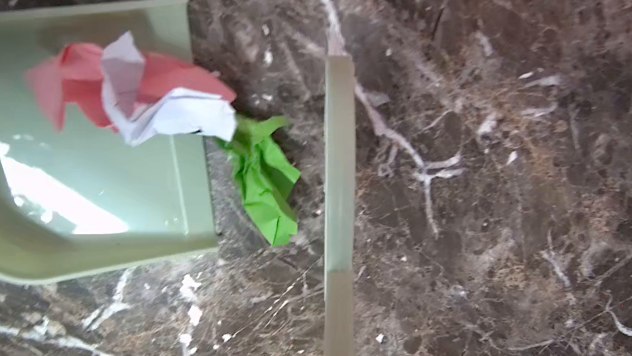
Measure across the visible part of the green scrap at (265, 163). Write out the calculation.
Physical size ≈ 7.3 cm
Edge pixels: (246, 115), (294, 234)
Size in pixels = √((294 - 246)² + (234 - 115)²) = 128 px
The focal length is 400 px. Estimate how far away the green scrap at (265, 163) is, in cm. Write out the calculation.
Depth = focal length · physical size / size in pixels = 400 · 7.3 / 128 = 22.8 cm
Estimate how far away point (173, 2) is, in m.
0.197
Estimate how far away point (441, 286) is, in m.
0.302
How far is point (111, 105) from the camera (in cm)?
18.1
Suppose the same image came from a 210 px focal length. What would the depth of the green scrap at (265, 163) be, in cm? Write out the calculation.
Depth = focal length · physical size / size in pixels = 210 · 7.3 / 128 = 12.0 cm
